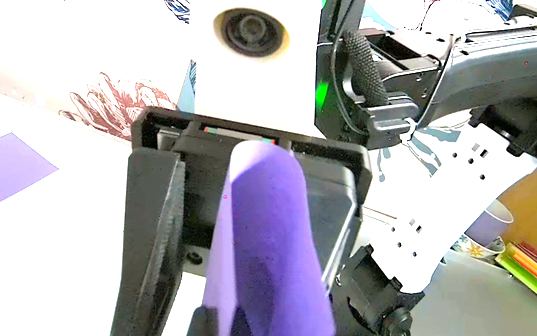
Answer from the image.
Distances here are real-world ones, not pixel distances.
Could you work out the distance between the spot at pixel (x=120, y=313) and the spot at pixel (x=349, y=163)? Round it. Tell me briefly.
10 centimeters or so.
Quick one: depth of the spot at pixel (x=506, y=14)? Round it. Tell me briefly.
66 centimeters, roughly.
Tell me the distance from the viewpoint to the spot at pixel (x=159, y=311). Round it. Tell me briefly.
Close to 14 centimeters.
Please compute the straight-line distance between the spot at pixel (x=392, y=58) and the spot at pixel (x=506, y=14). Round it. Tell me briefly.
About 51 centimeters apart.
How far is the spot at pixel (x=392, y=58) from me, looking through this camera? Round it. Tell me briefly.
Roughly 28 centimeters.
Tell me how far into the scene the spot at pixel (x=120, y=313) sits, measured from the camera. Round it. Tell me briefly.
Roughly 11 centimeters.
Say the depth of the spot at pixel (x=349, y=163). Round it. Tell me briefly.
17 centimeters from the camera.
